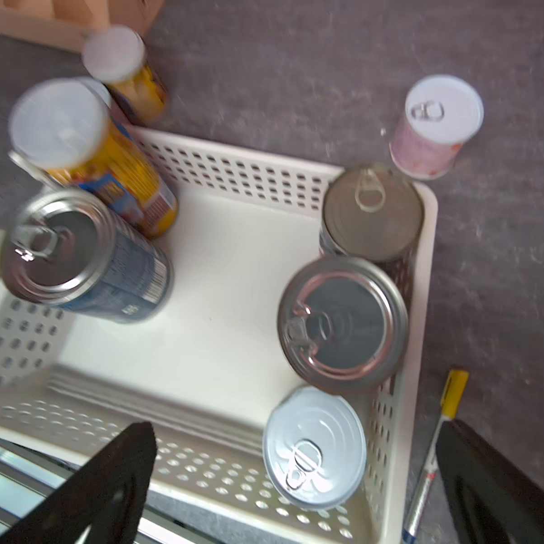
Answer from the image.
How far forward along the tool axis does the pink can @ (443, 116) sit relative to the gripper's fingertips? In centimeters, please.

27.3 centimeters.

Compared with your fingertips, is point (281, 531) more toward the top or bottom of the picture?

Bottom.

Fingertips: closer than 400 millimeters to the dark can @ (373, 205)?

Yes.

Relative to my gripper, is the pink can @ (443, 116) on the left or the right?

Right.

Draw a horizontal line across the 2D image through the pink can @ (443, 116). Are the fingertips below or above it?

Below.

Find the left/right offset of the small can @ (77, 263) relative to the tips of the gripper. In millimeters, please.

159 millimeters left.

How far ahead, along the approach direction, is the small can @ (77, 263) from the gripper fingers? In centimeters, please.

13.8 centimeters.

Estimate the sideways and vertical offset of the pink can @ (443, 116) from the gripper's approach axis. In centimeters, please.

14.8 centimeters right and 7.7 centimeters up.

